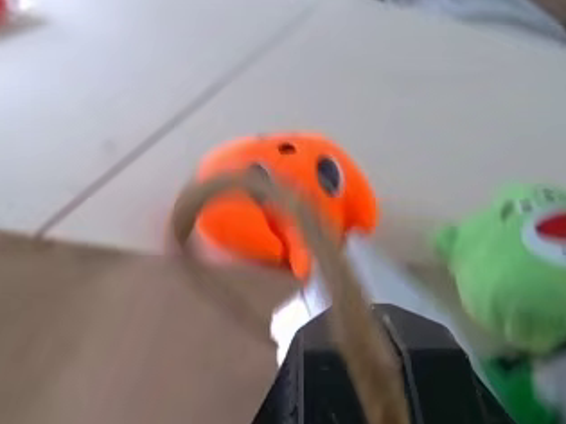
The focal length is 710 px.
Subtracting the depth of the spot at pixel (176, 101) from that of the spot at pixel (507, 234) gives -15.2cm.
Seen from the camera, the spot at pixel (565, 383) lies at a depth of 19.1cm.
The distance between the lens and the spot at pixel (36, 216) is 34.4cm.
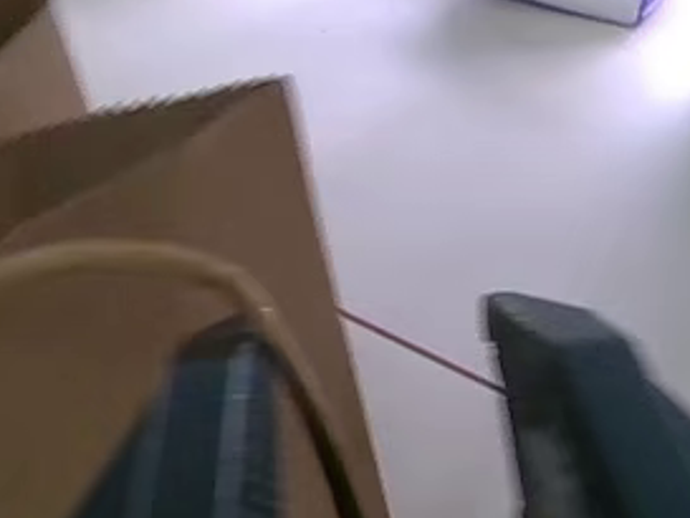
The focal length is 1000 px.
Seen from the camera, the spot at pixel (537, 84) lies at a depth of 41.6cm.
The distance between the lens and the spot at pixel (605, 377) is 8.2cm.
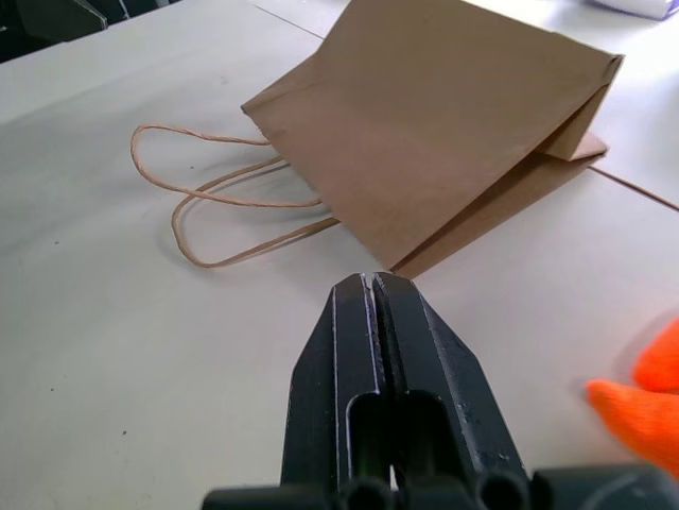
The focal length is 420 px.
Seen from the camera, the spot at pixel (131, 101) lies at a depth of 39.9cm.
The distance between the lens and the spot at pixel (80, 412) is 19.5cm.
